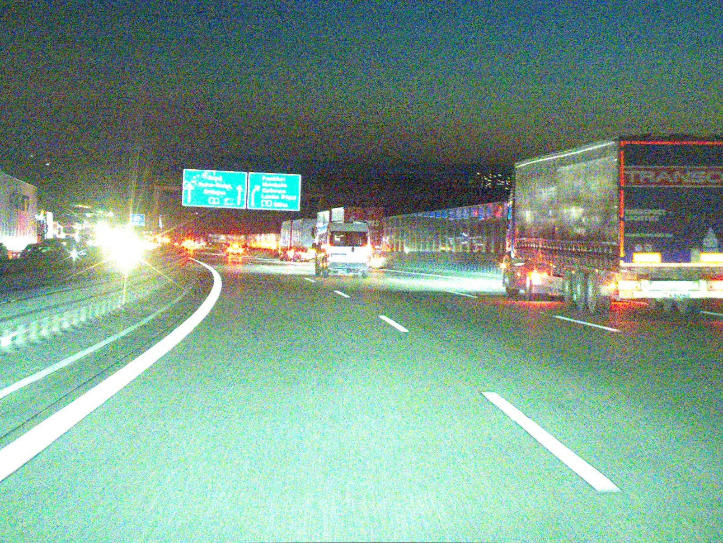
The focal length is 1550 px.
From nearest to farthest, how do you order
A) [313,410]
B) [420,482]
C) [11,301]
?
[420,482]
[313,410]
[11,301]

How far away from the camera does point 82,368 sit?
18667mm

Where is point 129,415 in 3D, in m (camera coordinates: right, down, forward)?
(-2.08, 1.28, 13.90)

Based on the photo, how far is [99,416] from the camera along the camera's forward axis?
13706 mm

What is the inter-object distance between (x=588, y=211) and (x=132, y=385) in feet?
70.0

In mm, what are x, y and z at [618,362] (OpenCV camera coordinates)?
(3360, 1175, 20220)

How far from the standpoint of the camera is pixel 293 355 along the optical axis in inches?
836

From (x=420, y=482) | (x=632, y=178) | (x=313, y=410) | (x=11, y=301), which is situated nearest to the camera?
(x=420, y=482)

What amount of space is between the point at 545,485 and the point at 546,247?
32.3m

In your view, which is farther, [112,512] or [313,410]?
[313,410]

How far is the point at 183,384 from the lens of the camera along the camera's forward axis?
661 inches

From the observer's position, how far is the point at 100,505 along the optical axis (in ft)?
29.7

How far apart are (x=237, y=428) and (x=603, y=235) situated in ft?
61.0

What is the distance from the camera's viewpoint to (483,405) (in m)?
14.9

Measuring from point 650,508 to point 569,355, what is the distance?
1267 centimetres

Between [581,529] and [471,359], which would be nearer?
[581,529]

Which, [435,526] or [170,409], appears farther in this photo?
[170,409]

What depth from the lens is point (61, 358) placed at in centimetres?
1902

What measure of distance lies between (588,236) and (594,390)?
2018cm

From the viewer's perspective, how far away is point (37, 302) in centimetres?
1879

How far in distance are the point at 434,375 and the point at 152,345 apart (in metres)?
6.34

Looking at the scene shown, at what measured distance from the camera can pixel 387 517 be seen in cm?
874

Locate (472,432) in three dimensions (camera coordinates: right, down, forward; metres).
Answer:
(0.91, 1.30, 12.63)
